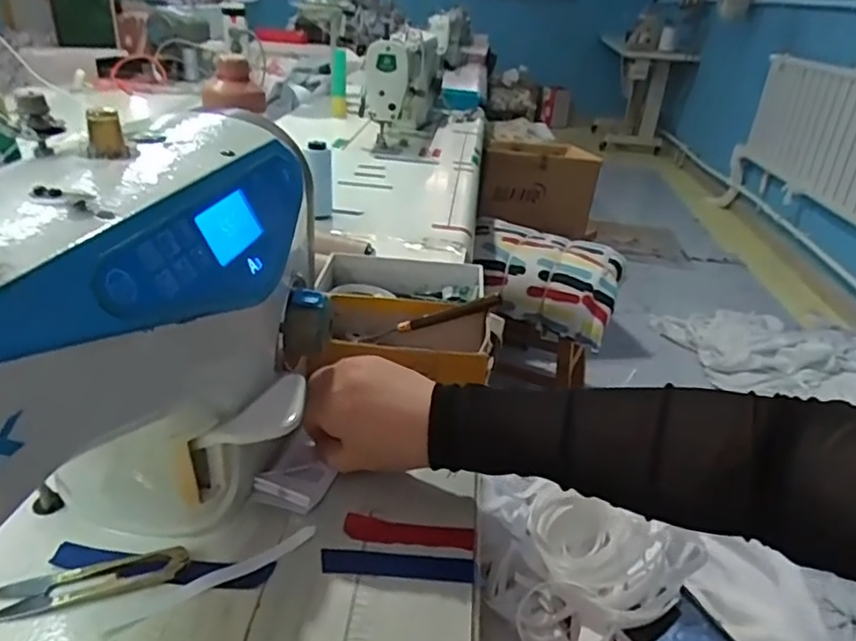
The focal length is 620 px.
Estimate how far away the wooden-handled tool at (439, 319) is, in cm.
54.4
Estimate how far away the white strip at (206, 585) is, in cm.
35.1
